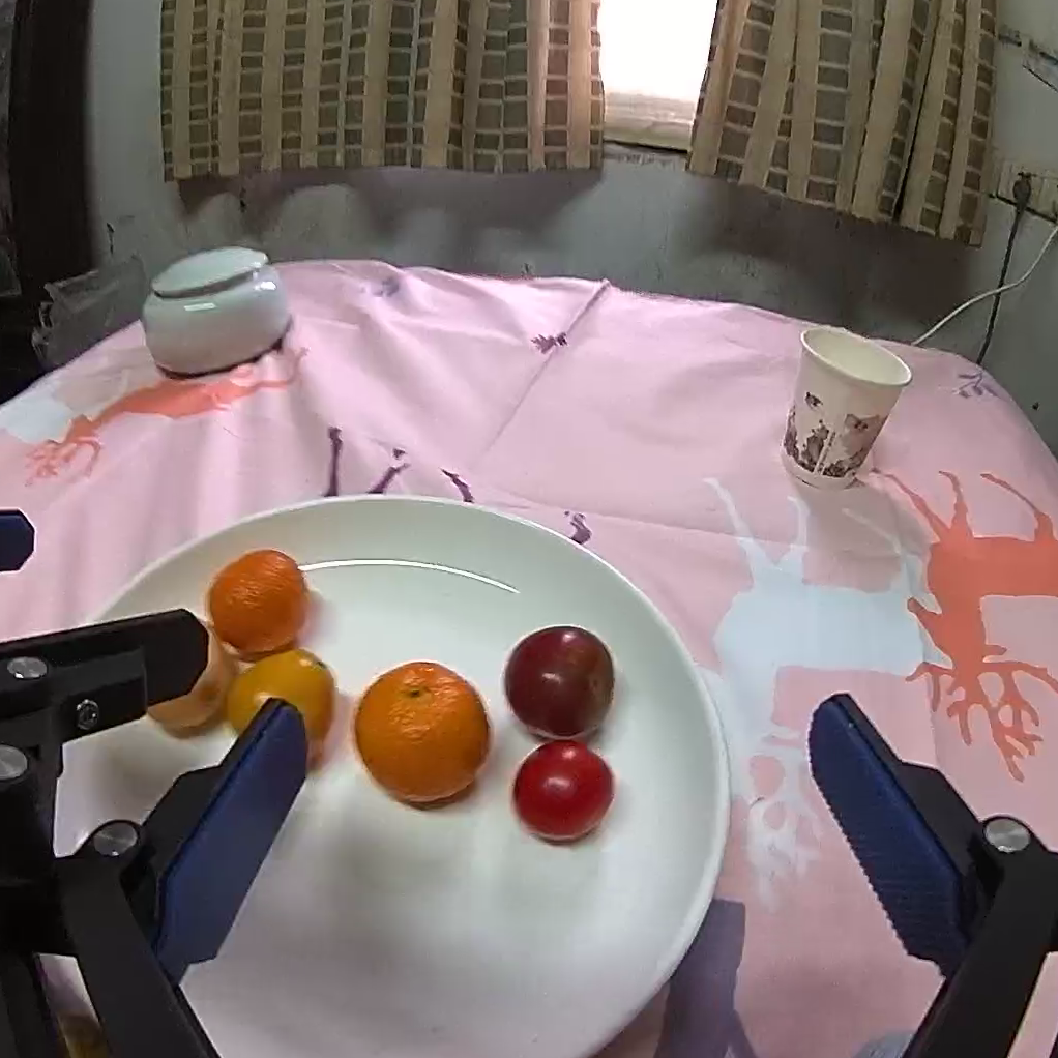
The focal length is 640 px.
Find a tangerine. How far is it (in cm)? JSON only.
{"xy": [423, 726], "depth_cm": 18.8}
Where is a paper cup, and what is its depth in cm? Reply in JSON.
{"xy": [849, 384], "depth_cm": 32.4}
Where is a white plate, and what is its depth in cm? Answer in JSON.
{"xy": [412, 969], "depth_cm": 15.4}
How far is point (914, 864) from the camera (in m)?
0.069
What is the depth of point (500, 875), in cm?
18.3
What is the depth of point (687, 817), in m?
0.184
